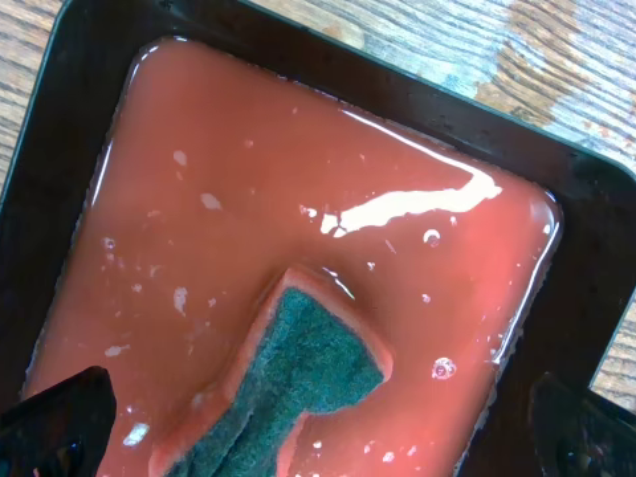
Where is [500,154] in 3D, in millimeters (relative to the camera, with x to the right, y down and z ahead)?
(66, -30, 154)

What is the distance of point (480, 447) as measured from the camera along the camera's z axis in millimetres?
174

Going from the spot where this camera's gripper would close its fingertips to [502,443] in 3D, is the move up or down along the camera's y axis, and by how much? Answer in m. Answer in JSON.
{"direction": "down", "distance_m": 0.044}

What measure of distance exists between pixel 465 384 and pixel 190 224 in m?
0.127

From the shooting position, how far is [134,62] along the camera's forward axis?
0.485ft

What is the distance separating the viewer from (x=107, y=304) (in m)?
0.162

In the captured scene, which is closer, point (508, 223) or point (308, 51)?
point (308, 51)

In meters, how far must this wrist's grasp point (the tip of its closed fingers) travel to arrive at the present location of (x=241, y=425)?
0.061

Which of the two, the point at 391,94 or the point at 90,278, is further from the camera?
the point at 90,278

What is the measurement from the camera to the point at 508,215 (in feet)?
0.547

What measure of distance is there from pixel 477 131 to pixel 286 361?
0.322ft

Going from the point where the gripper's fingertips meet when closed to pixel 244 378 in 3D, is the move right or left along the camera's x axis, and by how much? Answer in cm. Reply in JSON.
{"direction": "left", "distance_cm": 2.5}

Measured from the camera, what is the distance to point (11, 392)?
157mm

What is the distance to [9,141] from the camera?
0.516 feet

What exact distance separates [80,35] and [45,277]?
82 millimetres

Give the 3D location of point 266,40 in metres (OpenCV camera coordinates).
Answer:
(-0.016, -0.062, 0.134)

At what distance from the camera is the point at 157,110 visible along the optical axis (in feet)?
0.501

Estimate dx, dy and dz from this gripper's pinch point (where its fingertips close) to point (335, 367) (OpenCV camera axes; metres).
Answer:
(0.006, 0.008, 0.045)

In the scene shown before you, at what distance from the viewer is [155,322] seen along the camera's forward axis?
0.540 feet

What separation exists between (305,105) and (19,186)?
0.093 metres

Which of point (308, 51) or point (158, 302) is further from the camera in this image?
point (158, 302)

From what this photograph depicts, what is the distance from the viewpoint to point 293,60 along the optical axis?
142 millimetres

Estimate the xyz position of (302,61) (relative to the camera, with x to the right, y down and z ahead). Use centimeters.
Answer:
(-0.5, -5.8, 14.0)

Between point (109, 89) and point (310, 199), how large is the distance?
0.077 meters

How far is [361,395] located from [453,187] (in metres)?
0.084
